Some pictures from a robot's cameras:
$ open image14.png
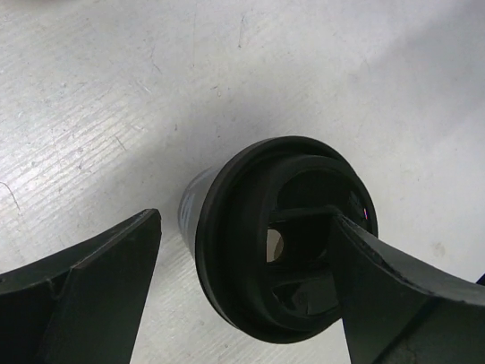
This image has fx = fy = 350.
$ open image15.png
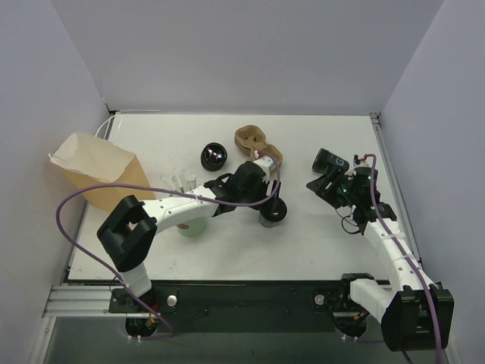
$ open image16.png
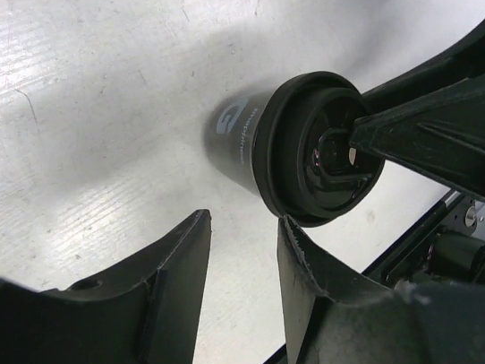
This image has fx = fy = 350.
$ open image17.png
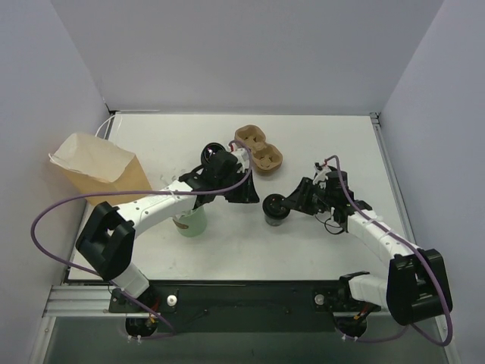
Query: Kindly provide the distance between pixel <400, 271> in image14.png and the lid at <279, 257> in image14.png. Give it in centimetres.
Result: Just about 6.7 cm.
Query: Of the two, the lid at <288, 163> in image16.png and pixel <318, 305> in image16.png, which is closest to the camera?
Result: Pixel <318, 305> in image16.png is closest.
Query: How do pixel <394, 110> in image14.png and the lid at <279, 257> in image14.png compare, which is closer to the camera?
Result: It looks like the lid at <279, 257> in image14.png is nearer.
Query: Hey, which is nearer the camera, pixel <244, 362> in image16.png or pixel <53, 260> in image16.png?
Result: Should be pixel <53, 260> in image16.png.
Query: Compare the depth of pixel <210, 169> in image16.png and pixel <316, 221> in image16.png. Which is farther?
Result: I think pixel <210, 169> in image16.png.
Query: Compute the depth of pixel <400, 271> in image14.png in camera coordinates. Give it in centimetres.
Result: I'd estimate 8.4 cm.
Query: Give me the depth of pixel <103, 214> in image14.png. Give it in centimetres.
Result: Somewhere near 22.3 cm.
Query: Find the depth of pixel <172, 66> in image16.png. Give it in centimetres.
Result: The depth is 24.3 cm.
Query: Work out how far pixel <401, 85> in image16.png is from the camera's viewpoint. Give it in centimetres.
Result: Depth: 20.8 cm.
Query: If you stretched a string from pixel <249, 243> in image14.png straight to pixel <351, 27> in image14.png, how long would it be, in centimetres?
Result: About 21.0 cm, straight-line.
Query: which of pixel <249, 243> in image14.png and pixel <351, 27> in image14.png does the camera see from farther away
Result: Farther: pixel <351, 27> in image14.png
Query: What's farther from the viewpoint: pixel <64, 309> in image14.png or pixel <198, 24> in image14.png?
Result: I'd go with pixel <198, 24> in image14.png.
